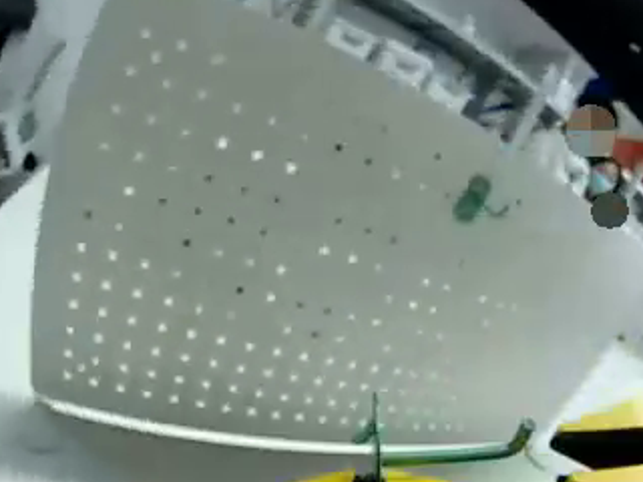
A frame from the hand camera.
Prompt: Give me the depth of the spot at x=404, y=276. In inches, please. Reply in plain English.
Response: Estimated at 14.3in.

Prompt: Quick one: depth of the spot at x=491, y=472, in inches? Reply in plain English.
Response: It's 19.6in away.

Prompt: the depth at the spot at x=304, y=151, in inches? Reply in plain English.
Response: Depth: 11.6in.

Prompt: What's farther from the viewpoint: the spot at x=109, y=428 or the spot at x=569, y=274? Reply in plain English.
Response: I'd go with the spot at x=569, y=274.

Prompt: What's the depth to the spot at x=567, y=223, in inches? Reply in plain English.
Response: That's 15.3in.

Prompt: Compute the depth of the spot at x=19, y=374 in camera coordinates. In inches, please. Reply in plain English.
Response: Somewhere near 13.4in.

